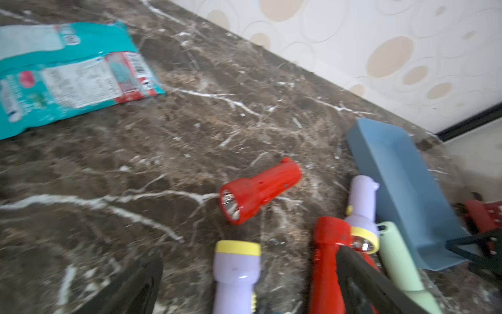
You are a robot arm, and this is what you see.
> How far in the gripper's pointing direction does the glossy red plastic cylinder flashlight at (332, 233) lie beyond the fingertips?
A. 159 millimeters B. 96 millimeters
B. 96 millimeters
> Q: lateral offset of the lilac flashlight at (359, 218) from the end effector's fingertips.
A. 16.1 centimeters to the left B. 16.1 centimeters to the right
B. 16.1 centimeters to the right
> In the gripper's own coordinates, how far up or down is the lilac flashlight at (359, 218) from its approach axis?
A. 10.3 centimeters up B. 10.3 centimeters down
B. 10.3 centimeters down
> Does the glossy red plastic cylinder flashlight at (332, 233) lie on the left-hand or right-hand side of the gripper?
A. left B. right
B. right
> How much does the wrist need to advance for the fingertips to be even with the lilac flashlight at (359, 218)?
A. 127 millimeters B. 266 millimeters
A. 127 millimeters
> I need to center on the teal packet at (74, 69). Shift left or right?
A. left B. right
A. left
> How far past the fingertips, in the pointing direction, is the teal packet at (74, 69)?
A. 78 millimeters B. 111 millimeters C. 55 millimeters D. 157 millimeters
D. 157 millimeters
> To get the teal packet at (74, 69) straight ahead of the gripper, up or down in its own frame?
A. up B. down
A. up
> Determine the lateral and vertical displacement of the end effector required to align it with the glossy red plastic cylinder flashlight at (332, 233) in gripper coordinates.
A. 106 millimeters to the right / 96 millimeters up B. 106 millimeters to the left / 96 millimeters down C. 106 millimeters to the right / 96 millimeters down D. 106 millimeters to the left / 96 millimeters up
C. 106 millimeters to the right / 96 millimeters down
